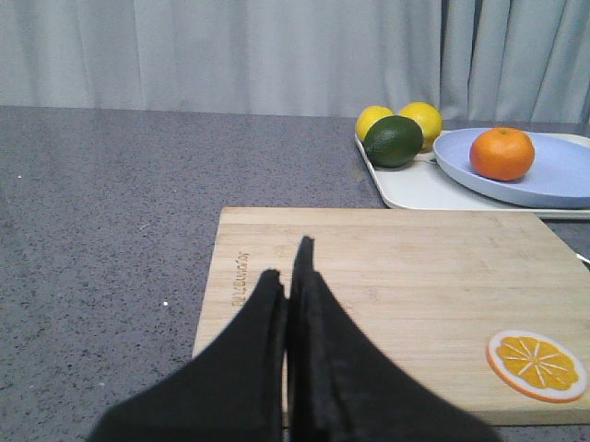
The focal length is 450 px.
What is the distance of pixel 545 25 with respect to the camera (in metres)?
0.754

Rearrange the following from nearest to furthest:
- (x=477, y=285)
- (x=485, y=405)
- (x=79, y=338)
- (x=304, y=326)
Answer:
(x=304, y=326) < (x=485, y=405) < (x=79, y=338) < (x=477, y=285)

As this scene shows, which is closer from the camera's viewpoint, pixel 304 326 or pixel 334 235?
pixel 304 326

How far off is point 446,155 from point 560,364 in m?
0.369

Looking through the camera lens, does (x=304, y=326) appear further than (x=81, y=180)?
No

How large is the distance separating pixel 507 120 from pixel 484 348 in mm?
643

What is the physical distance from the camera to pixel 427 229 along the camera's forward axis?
44.0cm

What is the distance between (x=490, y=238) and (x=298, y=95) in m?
0.466

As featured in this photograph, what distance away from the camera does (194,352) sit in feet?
0.949

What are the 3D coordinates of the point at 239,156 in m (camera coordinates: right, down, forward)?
(-0.079, -0.063, 0.634)

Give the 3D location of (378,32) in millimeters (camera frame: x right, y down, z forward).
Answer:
(137, -278, 752)

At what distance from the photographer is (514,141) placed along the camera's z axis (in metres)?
0.547

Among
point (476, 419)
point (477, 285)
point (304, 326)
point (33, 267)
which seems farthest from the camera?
point (33, 267)

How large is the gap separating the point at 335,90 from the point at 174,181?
0.370 m

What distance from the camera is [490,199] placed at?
54.2cm

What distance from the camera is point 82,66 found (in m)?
0.762

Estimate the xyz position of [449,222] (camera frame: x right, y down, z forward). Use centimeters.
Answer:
(15.4, 2.2, 45.6)

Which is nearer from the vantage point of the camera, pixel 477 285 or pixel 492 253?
pixel 477 285

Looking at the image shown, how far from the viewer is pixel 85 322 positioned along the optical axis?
33.2 cm

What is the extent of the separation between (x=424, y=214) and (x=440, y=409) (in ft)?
1.384

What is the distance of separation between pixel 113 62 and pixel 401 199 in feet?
1.760

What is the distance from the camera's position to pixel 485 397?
0.885 feet

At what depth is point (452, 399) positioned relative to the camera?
0.876 ft
